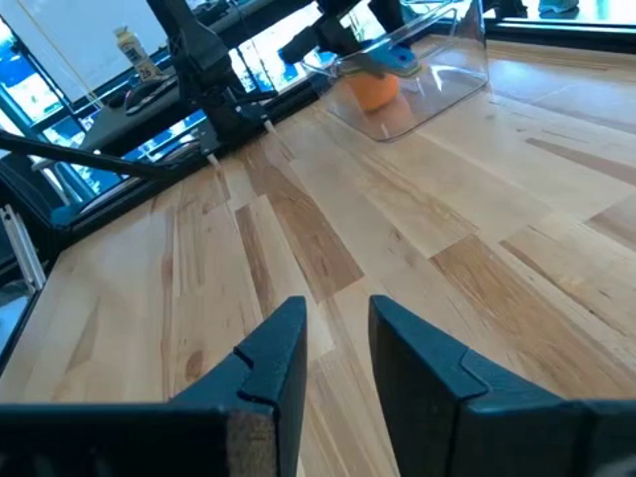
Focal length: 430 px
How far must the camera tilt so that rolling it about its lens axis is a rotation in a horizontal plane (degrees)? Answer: 57
